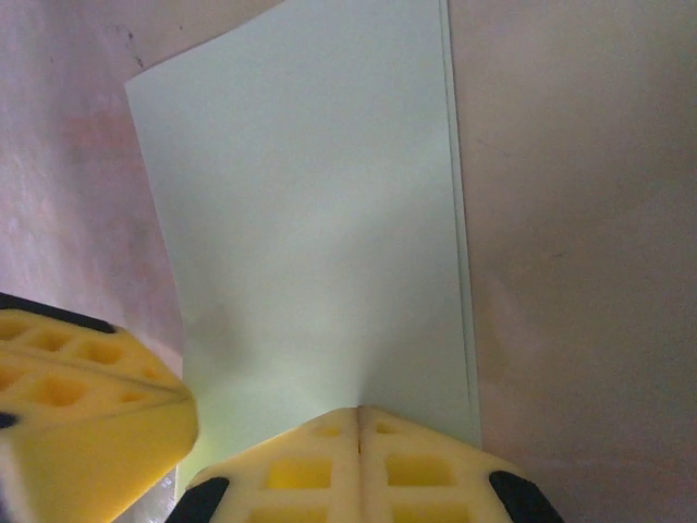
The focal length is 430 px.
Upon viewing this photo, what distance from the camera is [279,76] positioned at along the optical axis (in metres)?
0.083

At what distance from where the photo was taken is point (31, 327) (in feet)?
0.361

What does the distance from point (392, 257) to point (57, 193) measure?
0.181 metres

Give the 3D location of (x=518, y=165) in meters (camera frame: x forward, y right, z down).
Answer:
(0.059, 0.023, -0.014)

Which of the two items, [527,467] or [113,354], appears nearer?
[527,467]

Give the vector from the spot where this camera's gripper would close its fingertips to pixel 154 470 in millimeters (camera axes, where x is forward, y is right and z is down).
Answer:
(7, -49, 13)

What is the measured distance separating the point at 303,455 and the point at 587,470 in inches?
1.76

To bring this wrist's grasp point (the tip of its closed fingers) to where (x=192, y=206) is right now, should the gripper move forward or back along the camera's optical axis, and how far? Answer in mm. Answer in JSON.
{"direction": "forward", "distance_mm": 24}

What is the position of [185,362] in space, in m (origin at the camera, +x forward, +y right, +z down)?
(0.148, -0.058, 0.035)

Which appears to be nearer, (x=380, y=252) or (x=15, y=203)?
(x=380, y=252)

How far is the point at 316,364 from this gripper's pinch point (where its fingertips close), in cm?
1.7

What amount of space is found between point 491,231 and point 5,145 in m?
0.262

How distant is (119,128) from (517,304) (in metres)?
0.130

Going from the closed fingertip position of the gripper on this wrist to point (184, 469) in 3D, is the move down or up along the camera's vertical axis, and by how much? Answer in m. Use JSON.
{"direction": "down", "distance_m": 0.051}

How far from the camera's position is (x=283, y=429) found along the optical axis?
4.62 inches

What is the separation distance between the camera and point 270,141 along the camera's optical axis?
90mm

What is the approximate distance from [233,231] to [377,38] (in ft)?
0.194

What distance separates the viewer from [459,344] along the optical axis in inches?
2.88

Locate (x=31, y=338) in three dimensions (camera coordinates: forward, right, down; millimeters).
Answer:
(106, -81, 19)

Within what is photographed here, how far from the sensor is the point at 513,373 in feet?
0.223

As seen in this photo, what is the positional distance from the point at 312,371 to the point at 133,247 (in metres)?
0.089

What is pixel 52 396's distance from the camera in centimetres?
9.5

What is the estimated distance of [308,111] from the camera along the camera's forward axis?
0.265 feet

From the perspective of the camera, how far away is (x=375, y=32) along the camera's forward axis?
0.221 ft

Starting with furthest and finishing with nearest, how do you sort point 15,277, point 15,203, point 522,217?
1. point 15,277
2. point 15,203
3. point 522,217

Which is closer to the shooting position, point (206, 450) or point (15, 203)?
point (206, 450)

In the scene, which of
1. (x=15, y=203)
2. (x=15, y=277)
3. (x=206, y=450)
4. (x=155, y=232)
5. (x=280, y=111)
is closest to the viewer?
(x=280, y=111)
